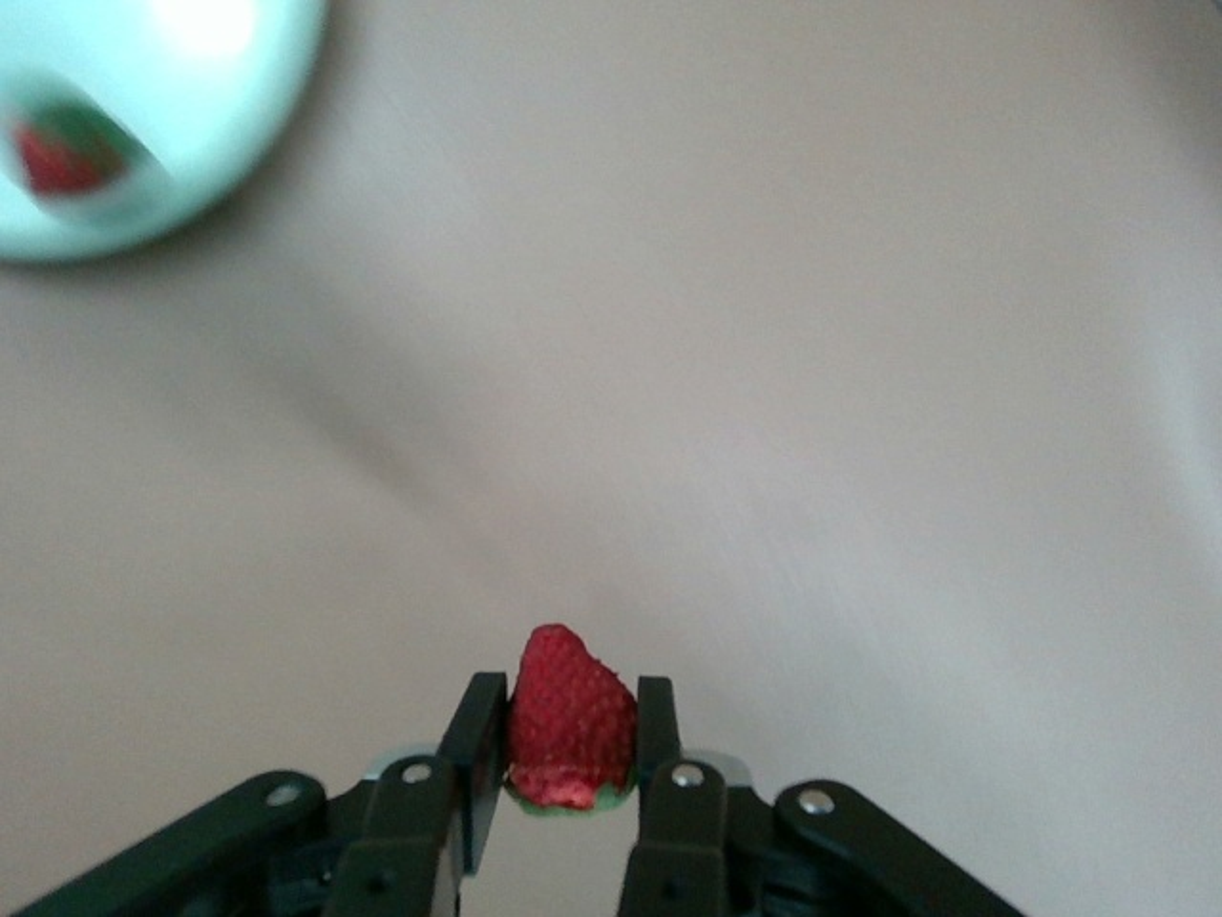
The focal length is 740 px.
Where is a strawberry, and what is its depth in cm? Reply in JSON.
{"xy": [569, 707], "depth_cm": 14.5}
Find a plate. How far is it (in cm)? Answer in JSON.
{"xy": [201, 77], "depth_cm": 23.9}
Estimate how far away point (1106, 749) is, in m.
0.329
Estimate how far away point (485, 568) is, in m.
0.286
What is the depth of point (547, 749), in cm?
14.1
